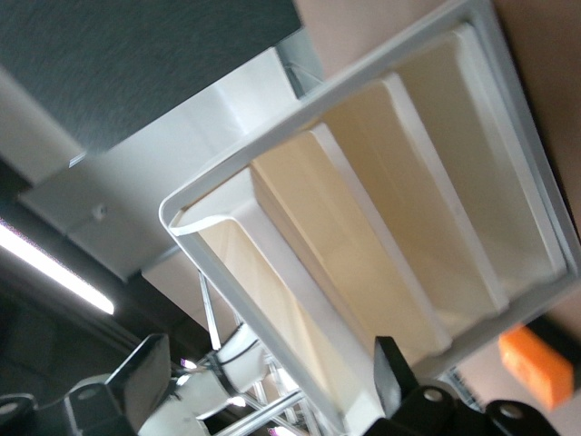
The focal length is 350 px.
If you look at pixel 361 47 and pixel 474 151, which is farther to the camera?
pixel 361 47

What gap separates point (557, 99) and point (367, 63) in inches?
5.73

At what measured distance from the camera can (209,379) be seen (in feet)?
1.63

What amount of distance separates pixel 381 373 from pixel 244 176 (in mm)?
163

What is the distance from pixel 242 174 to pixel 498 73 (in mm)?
215

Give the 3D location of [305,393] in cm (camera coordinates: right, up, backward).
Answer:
(1.1, -15.5, -31.5)

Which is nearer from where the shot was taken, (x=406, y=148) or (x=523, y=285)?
(x=406, y=148)

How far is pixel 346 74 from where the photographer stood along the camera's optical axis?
0.860ft

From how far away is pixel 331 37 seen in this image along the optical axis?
0.58m

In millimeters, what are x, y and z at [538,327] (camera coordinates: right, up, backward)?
(321, -138, -456)

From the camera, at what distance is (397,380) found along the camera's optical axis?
11.7 centimetres

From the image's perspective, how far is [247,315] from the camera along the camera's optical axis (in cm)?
29.5

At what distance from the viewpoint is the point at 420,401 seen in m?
0.10

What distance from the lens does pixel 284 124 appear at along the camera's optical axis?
0.26 metres

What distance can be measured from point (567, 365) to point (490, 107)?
1.132ft

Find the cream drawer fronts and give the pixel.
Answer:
(362, 227)

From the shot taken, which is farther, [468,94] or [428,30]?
[468,94]

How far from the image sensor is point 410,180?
1.086 ft
